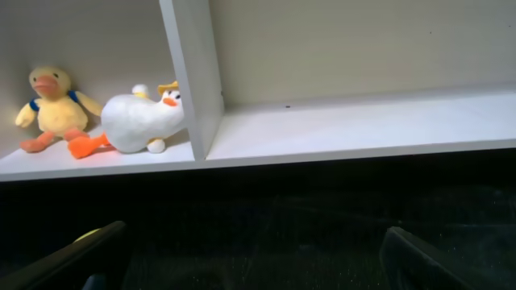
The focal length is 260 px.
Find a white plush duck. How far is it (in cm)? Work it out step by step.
Pixel: (142, 121)
Edge pixels: (123, 95), (128, 152)
Size in pixels = sqrt((128 - 123)^2 + (152 - 95)^2) = 57 px
True size: about 7.4 cm
Distance = focal length * true size / size in pixels = 260 * 7.4 / 57 = 33.8 cm
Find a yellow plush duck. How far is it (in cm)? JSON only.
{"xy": [56, 108], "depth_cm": 39.4}
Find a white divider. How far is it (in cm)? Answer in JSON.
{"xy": [187, 18], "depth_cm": 29.0}
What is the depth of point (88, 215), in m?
0.392
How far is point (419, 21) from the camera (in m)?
0.417
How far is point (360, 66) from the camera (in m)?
0.449
